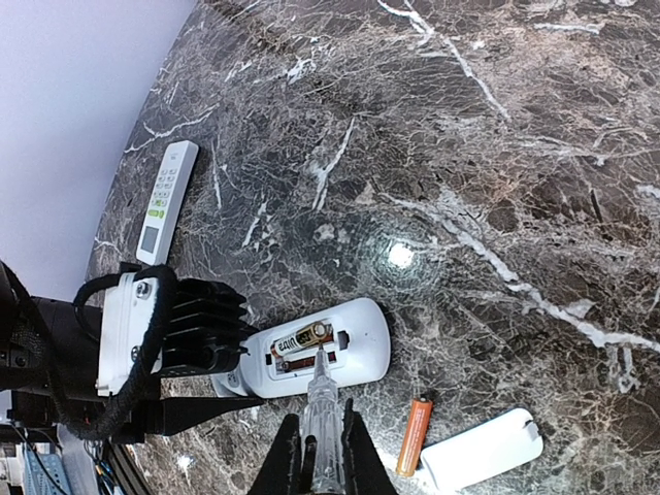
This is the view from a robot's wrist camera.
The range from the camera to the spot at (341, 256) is 21.6 centimeters.
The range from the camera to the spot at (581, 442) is 11.3 centimeters.
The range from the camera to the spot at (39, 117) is 43.3 centimeters.
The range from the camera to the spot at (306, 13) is 30.1 centimeters.
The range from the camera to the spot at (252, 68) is 33.3 centimeters.
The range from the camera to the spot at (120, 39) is 48.8 centimeters.
